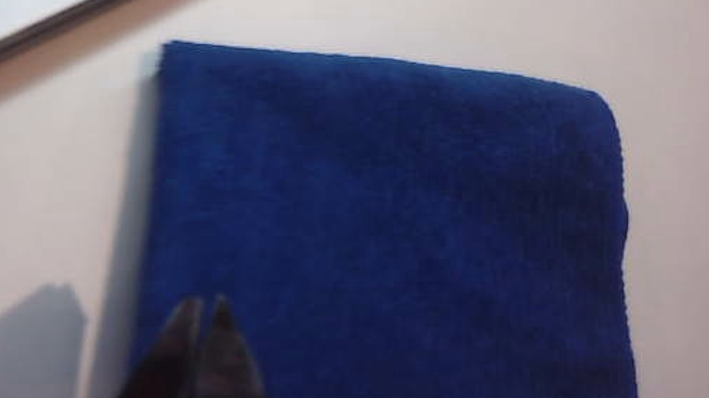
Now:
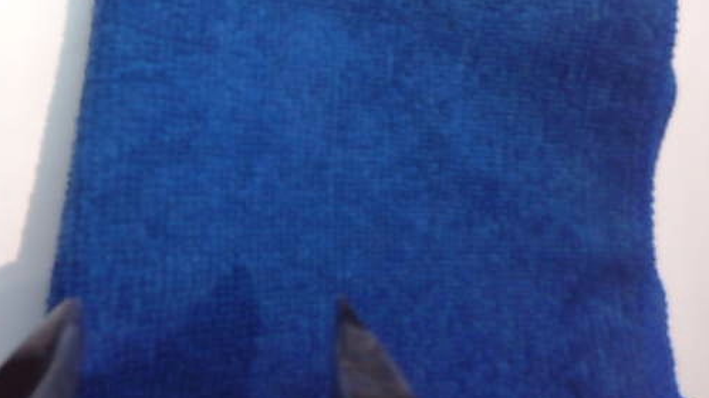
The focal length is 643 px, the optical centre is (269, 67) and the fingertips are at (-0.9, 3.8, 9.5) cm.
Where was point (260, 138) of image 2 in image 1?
[285, 270]
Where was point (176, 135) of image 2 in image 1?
[220, 272]
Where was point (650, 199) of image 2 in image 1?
[623, 307]
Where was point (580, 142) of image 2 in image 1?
[557, 259]
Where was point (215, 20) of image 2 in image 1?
[245, 173]
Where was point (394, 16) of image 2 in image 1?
[389, 159]
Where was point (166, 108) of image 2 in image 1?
[212, 249]
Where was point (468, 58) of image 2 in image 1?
[453, 192]
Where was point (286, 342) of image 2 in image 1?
out of view
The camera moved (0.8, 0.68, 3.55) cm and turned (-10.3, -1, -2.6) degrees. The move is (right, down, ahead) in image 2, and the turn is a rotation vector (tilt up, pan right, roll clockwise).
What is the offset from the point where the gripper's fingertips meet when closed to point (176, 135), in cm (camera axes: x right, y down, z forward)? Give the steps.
Match in image 1: (220, 272)
Lens distortion: small
With the camera's turn undone = (220, 272) rotated by (10.3, 1, 2.6) degrees = (227, 148)
Parallax in x = 227 - 176 = 51 px
Pixels from centre = 227 - 269 = -42 px
Depth = (focal length * move right - pixels from centre * move ahead) / parallax = (643 * 0.8 - (-42) * 3.55) / 51 = (514.4 - (-149.1)) / 51 = 663.5 / 51 = 13.0 cm
Right of the camera = (x - centre x) * depth / focal length = (176 - 269) * 13.0 / 643 = -1.9 cm
Down from the camera = (y - centre y) * depth / focal length = (135 - 67) * 13.0 / 643 = 1.4 cm
From the fingertips = (right, down, depth) - fingertips = (-1.9, 1.4, 13.0) - (-0.9, 3.8, 9.5) = (-1.0, -2.4, 3.5) cm
If I closed now, would that point be between the fingertips? no
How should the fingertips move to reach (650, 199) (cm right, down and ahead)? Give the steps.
Match in image 1: (623, 307)
Lens distortion: small
With the camera's turn undone = (623, 307) rotated by (10.3, 1, 2.6) degrees = (611, 199)
Parallax in x = 611 - 650 = -39 px
Pixels from centre = 611 - 269 = 342 px
Depth = (focal length * move right - pixels from centre * move ahead) / parallax = (643 * 0.8 - 342 * 3.55) / (-39) = (514.4 - 1214.1) / (-39) = -699.7 / (-39) = 17.9 cm
Right of the camera: about 10.5 cm
Down from the camera: about 3.6 cm
From the fingertips = (right, down, depth) - fingertips = (10.5, 3.6, 17.9) - (-0.9, 3.8, 9.5) = (11.4, -0.2, 8.4) cm
If I closed now, would that point be between the fingertips? no
